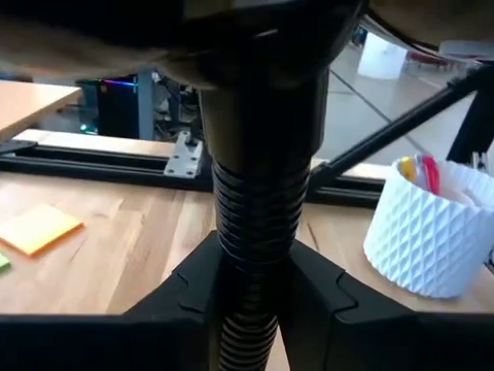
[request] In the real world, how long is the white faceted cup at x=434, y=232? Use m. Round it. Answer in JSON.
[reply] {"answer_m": 0.16}
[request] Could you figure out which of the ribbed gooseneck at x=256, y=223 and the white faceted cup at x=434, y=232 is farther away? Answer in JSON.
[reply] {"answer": "white faceted cup"}
